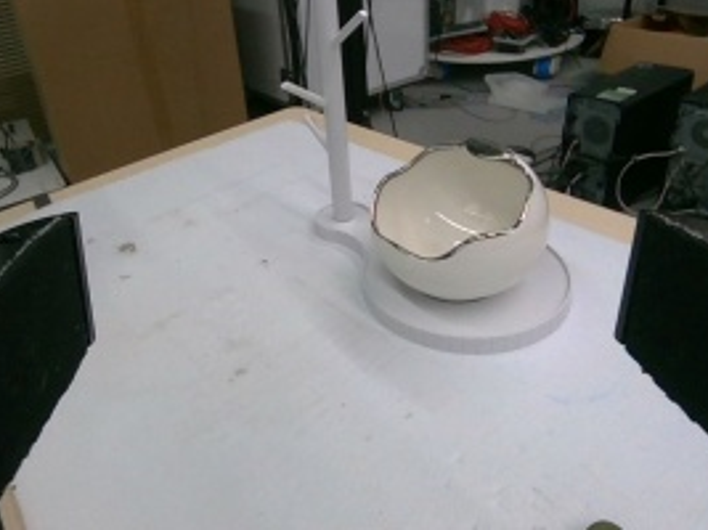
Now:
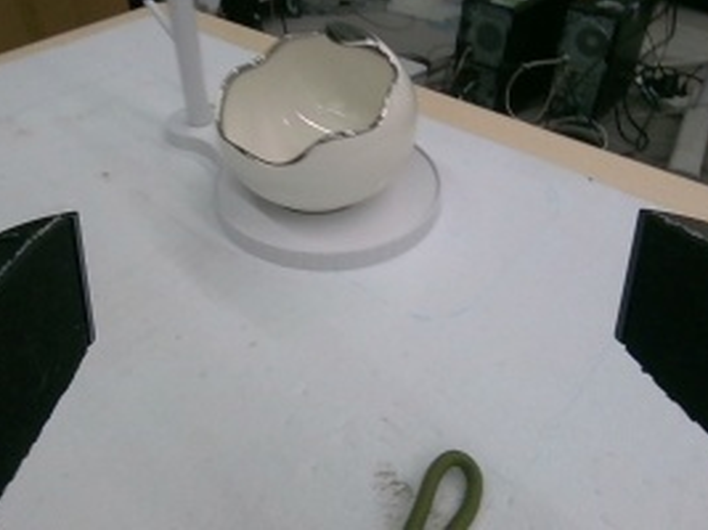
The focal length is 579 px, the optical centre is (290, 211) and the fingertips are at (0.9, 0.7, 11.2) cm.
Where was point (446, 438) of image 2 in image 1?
[596, 510]
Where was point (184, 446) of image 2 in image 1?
[358, 498]
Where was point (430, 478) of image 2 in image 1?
out of view
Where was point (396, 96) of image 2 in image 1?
[532, 203]
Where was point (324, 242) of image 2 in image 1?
[466, 328]
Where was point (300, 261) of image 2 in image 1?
[446, 343]
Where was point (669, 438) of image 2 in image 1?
out of view
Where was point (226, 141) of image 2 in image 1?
[380, 237]
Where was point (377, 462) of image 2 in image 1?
[532, 526]
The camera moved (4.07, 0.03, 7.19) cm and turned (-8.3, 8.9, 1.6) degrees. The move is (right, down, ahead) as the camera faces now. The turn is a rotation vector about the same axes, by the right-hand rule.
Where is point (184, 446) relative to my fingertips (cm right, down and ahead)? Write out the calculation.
In image 1: (358, 498)
Lens distortion: small
With the camera's turn undone = (358, 498) rotated by (8.3, -8.9, -1.6) degrees = (273, 398)
Disparity in x = 273 − 184 = 89 px
Pixels from centre = 273 − 290 = -17 px
Depth = (focal length × move right − pixels from centre × move ahead) ÷ disparity = (579 × 4.07 − (-17) × 7.19) ÷ 89 = (2356.53 − (-122.23)) ÷ 89 = 2478.76 ÷ 89 = 27.9 cm
Right of the camera = (x − centre x) × depth ÷ focal length = (184 − 290) × 27.9 ÷ 579 = -5.1 cm
Down from the camera = (y − centre y) × depth ÷ focal length = (446 − 211) × 27.9 ÷ 579 = 11.3 cm
Offset = (right, down, depth) − fingertips = (-5.1, 11.3, 27.9) − (0.9, 0.7, 11.2) = (-6.0, 10.6, 16.7) cm
Between the fingers? no
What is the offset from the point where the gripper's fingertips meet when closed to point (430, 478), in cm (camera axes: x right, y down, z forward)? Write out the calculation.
In image 1: out of view, so can't triangulate
Depth ≈ 24.8 cm
Right of the camera ≈ 6.0 cm
Down from the camera ≈ 11.6 cm
Offset = (right, down, depth) − fingertips = (6.0, 11.6, 24.8) − (0.9, 0.7, 11.2) = (5.1, 10.9, 13.6) cm
Between the fingers? no
